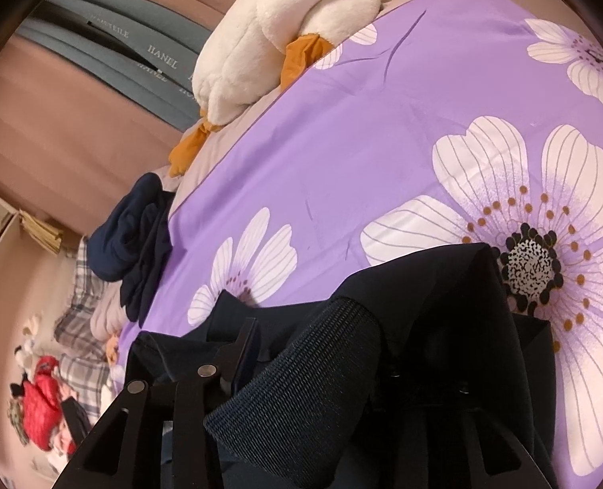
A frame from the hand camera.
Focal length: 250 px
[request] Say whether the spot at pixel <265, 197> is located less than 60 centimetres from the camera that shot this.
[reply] Yes.
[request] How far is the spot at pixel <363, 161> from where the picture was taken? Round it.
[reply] About 22 centimetres.
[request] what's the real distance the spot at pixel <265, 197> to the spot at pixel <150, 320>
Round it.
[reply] About 39 centimetres.
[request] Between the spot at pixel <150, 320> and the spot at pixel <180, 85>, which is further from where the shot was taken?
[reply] The spot at pixel <180, 85>.
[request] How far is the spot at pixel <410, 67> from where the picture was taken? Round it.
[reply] About 23 centimetres.
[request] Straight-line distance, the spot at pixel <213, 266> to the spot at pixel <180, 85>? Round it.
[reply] About 92 centimetres.
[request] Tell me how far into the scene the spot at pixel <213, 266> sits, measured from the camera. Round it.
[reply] About 35 centimetres.
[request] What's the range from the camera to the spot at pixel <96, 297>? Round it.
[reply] About 85 centimetres.
